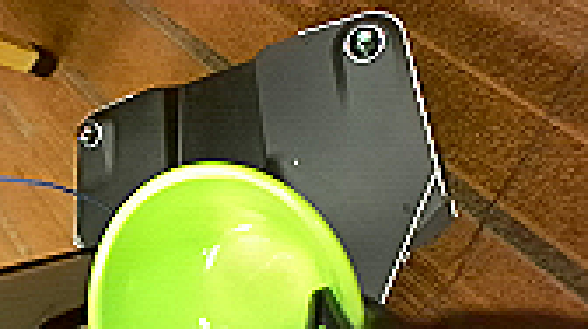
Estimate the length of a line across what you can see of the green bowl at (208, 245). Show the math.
Real span ≈ 10.5 cm
Edge pixels: (99, 245), (341, 245)
Apparent span = 341 − 99 = 242 px
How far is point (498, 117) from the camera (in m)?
0.617
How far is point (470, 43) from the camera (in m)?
0.639
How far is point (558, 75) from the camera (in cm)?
58.8
